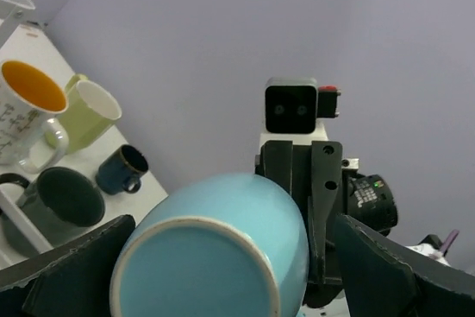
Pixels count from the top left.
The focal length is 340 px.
Input: If the light blue cup tows the mug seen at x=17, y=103 behind it, which way is the pair heading in the image, left or right? Answer in JSON.
Output: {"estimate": "right"}
Input: Suppose a leash fixed at the camera lets a toy go as far as the mug at most. Could the toy get to the light blue cup? Answer in JSON.
Output: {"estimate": "yes"}
Input: To widen the gap between the light blue cup and the mug by moving only the light blue cup, should it be shoved right or left in the image? Answer in JSON.
Output: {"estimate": "right"}
Input: With +z pointing forward from the camera, does the mug have the greater z coordinate compared with the light blue cup? Answer in JSON.
Output: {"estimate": "yes"}
